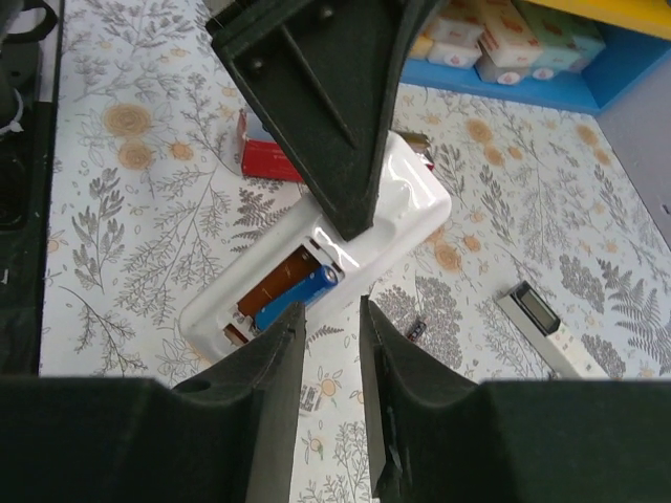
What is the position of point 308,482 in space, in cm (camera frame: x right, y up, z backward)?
(-1.9, -16.1, -29.1)

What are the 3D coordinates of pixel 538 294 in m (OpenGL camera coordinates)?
(0.198, -0.038, -0.401)

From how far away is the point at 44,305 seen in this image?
287 mm

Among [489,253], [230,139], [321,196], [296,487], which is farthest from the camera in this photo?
[489,253]

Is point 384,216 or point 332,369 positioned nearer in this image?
point 384,216

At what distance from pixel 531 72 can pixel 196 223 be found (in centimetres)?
50.8

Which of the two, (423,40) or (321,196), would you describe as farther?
(423,40)

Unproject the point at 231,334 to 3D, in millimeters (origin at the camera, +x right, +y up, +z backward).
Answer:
(-47, -35, -184)

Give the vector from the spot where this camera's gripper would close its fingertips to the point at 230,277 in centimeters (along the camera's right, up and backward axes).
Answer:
(-4.5, 1.0, -3.1)

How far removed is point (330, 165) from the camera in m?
0.157

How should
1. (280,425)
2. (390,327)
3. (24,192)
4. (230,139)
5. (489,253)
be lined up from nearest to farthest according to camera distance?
1. (280,425)
2. (390,327)
3. (24,192)
4. (230,139)
5. (489,253)

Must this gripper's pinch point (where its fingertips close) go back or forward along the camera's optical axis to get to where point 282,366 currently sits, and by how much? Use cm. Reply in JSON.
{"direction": "back", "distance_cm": 6.2}

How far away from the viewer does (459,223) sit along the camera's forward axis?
1.456 ft

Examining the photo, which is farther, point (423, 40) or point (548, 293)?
point (423, 40)

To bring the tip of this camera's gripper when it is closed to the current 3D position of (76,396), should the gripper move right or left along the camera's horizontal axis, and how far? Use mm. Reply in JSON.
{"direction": "left", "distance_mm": 20}

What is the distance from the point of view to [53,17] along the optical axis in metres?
0.345

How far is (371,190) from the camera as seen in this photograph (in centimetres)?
15.9

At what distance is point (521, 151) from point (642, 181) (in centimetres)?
21.2

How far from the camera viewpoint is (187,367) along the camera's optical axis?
299 mm

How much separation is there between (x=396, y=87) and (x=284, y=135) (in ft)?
0.145

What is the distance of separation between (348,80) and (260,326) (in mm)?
107

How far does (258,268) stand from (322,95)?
0.075 meters

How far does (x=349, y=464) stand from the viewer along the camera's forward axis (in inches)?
11.99

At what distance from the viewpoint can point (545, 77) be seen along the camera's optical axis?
591 millimetres

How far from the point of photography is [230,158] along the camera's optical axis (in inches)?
15.31

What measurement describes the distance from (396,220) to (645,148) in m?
0.615

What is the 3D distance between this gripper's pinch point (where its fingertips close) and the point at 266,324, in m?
0.044
